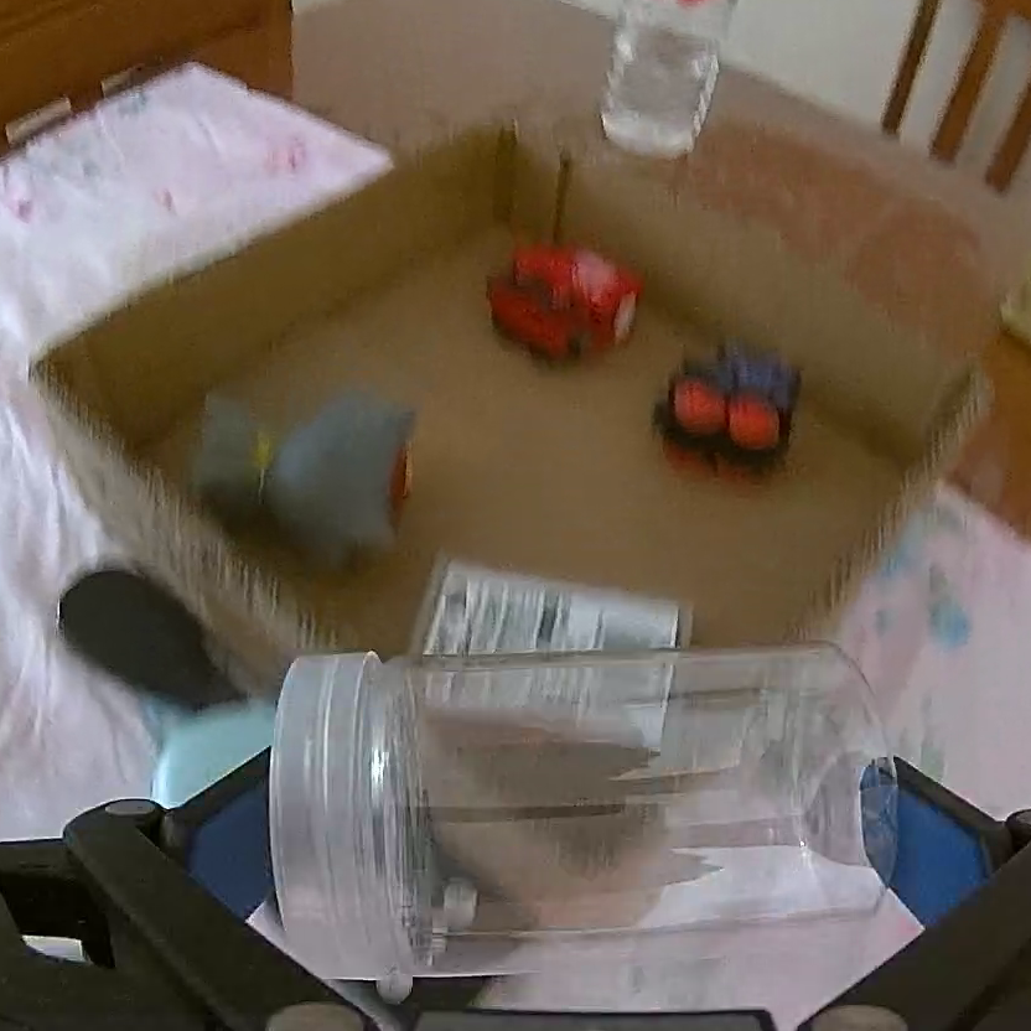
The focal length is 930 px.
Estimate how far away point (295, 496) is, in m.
0.283
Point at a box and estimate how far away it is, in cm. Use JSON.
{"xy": [542, 471], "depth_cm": 35.1}
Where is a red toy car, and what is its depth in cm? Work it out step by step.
Position in the image: (561, 302)
Opposite edges: (487, 285), (633, 319)
Apparent size = √((633 − 487)² + (319 − 285)²) = 150 px
Actual size ≈ 6.3 cm
Distance = focal length × actual size / apparent size = 930 × 6.3 / 150 = 39.1 cm
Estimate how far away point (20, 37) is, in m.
0.508
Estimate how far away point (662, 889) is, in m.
0.110
